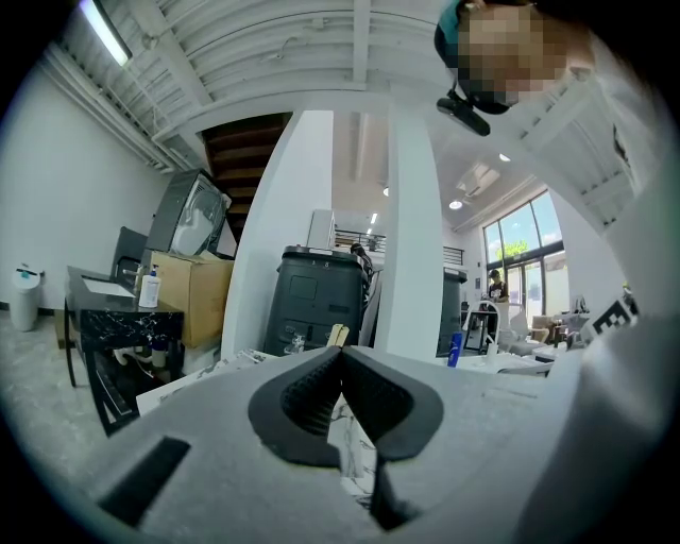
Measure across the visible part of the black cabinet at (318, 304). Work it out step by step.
True size: about 54.8 cm
Edges: (273, 296), (361, 312)
Size in the image = sqrt((361 - 273)^2 + (312 - 296)^2) = 89 px
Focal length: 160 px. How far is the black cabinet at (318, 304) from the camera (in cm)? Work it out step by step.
Depth = focal length * true size / size in the image = 160 * 54.8 / 89 = 98.5 cm
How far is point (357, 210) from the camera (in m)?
6.158
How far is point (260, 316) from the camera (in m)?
1.056
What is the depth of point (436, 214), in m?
0.639
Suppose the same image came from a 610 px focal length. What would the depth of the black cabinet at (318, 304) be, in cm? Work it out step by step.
Depth = focal length * true size / size in the image = 610 * 54.8 / 89 = 375.6 cm
